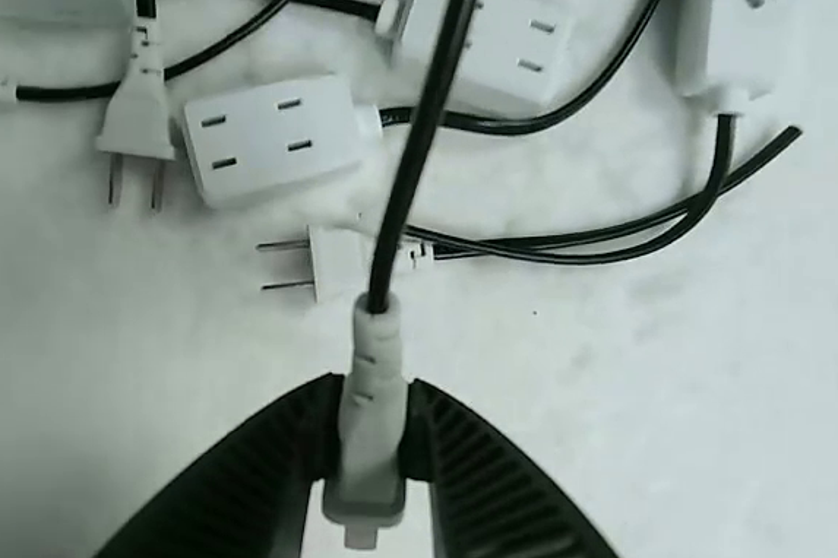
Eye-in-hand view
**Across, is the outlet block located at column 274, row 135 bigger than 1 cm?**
yes

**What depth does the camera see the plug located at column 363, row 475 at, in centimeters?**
12.4 cm or so.

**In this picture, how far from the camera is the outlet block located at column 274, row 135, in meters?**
Its depth is about 0.187 m.

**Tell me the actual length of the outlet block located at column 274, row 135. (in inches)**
Estimated 2.2 in.

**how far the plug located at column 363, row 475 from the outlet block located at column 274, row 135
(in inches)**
That's roughly 4.1 in.

